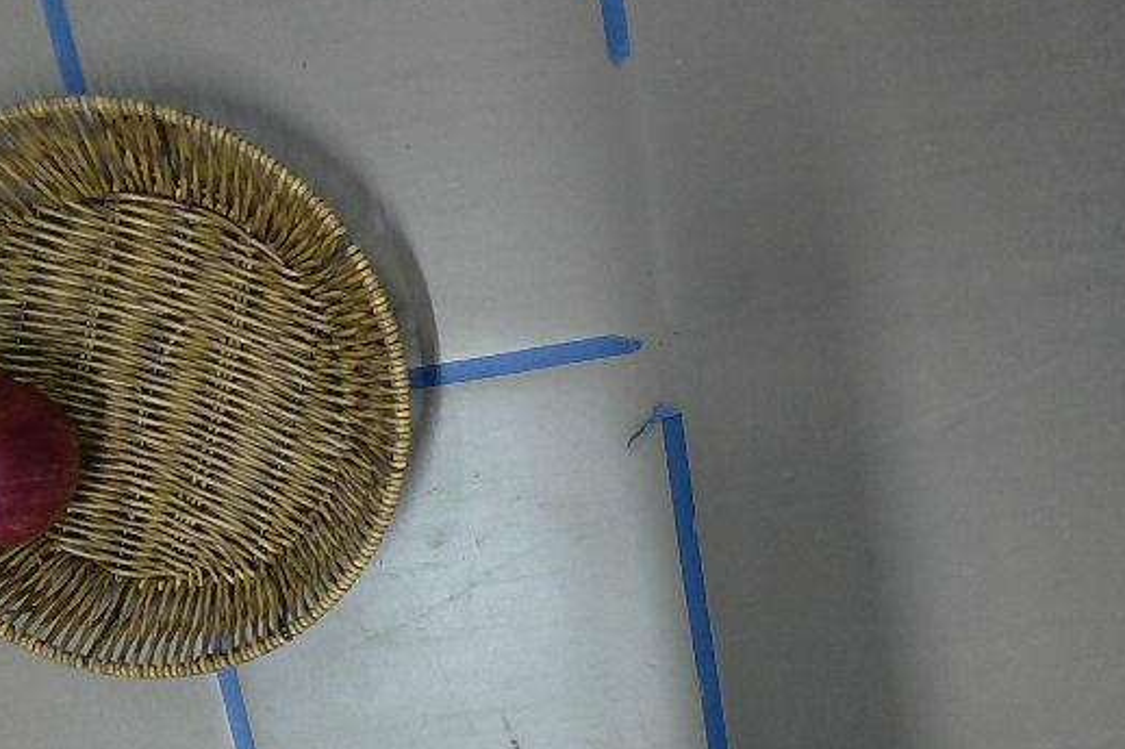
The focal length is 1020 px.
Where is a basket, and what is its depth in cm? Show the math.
Location: (114, 252)
Edges: (142, 103), (142, 676)
Size in the image = 676 - 103 = 573 px
Real size ≈ 25.3 cm
Distance = focal length × real size / size in the image = 1020 × 25.3 / 573 = 45.0 cm
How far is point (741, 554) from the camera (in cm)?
49.6
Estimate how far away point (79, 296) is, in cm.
46.3
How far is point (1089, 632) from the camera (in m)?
0.504
